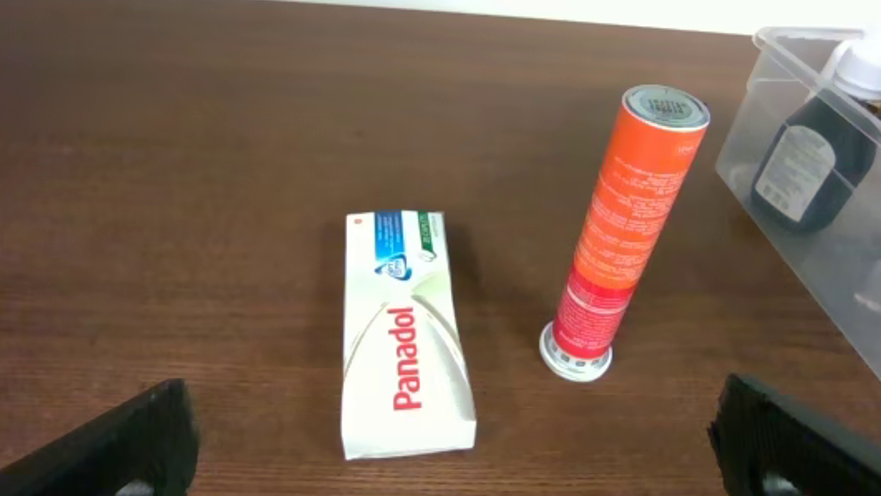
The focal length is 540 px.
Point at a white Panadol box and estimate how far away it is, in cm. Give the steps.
Position in the image: (405, 387)
Edge pixels: (344, 336), (457, 331)
Size in the image = √((457 − 344)² + (336 − 331)²) = 113 px
True size ≈ 4.7 cm
Distance = focal length × true size ÷ size in the image = 540 × 4.7 ÷ 113 = 22.5 cm
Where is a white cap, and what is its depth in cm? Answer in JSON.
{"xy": [875, 67], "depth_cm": 27.6}
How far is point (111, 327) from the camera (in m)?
0.251
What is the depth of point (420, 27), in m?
0.530
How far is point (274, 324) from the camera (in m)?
0.260
